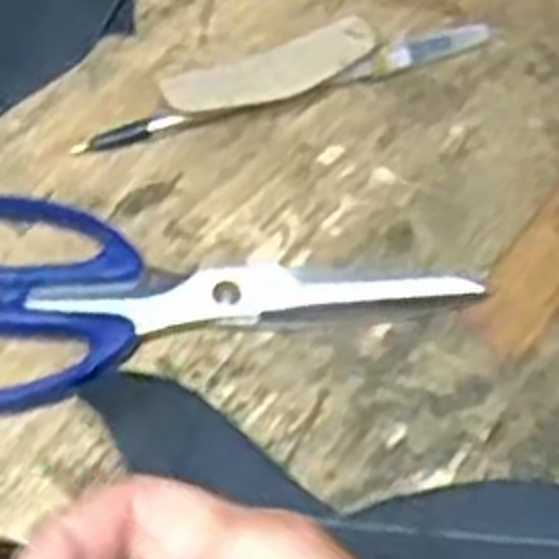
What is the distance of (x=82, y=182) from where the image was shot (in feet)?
1.533

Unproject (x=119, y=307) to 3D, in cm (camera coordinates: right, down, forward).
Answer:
(-5.2, 0.9, 43.0)

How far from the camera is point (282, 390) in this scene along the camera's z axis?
1.379 feet

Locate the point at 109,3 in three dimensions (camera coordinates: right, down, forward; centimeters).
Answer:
(-6.8, -11.0, 51.4)

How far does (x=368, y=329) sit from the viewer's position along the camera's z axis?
43.0cm

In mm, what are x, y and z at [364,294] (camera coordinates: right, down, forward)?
(28, 5, 435)

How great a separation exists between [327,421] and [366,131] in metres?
0.114

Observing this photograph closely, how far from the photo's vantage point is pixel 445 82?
1.582 ft

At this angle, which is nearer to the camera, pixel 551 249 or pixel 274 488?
pixel 274 488

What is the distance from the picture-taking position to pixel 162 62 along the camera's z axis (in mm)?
497

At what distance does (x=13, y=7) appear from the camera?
510mm

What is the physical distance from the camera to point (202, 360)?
0.427 meters

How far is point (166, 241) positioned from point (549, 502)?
6.02 inches

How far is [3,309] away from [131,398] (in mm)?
61

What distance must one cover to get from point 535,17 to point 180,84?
0.138 meters

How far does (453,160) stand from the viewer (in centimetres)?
46.3

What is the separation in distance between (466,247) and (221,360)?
9.1 cm

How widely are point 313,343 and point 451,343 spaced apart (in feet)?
0.144

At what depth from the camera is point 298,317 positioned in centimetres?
43.2
